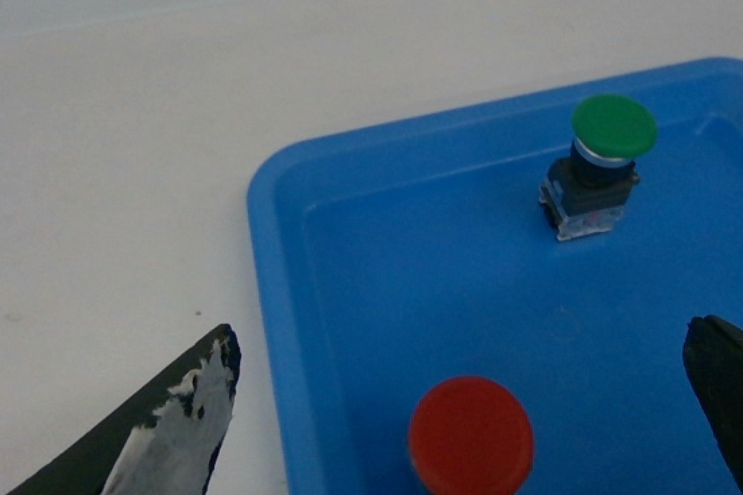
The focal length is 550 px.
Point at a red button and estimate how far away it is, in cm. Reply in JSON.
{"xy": [471, 443], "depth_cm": 16.1}
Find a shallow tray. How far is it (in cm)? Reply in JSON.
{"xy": [269, 234], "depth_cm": 25.8}
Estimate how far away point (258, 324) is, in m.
0.264
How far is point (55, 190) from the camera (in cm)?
31.2
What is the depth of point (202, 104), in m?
0.356
